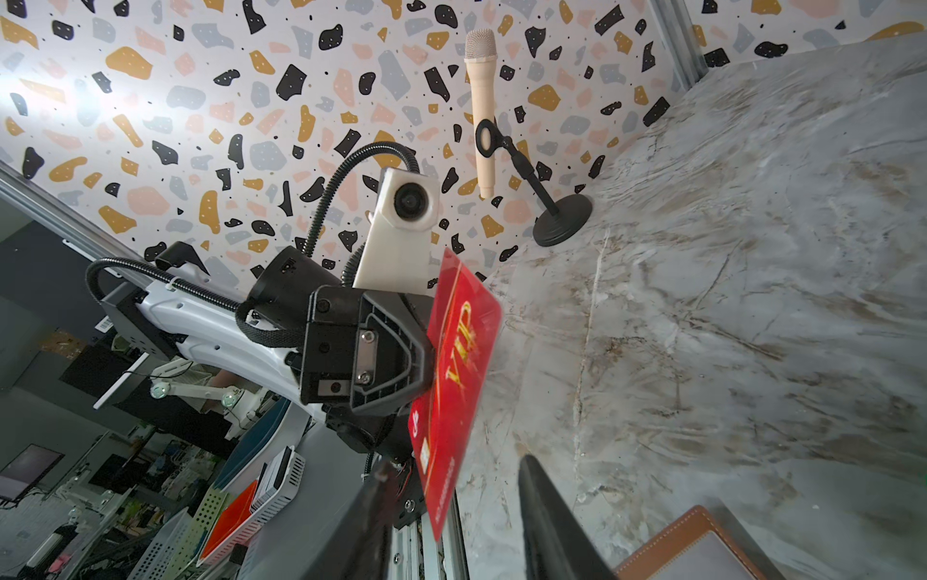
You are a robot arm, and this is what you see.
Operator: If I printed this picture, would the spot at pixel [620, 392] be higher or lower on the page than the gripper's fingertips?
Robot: The spot at pixel [620, 392] is higher in the picture.
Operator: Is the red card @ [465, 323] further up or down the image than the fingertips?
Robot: In the image, the red card @ [465, 323] appears further up.
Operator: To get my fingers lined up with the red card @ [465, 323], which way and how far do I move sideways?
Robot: 0.2 cm to the right to line up with the red card @ [465, 323].
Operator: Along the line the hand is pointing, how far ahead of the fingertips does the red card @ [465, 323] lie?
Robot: Still 2.6 cm.
